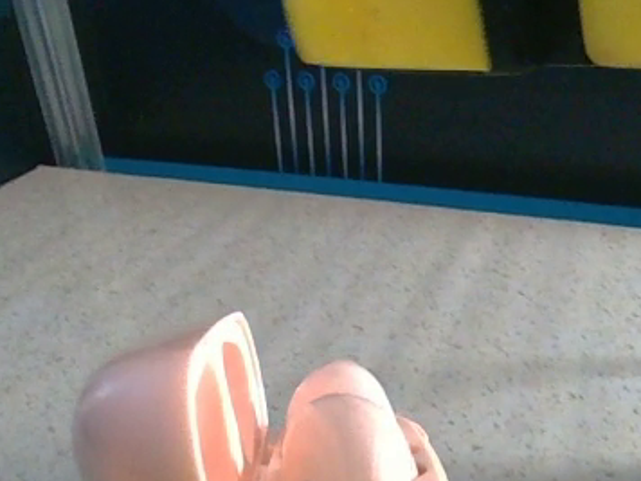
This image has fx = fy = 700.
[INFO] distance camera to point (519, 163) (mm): 639
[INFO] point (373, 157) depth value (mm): 698
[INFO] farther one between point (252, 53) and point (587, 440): point (252, 53)
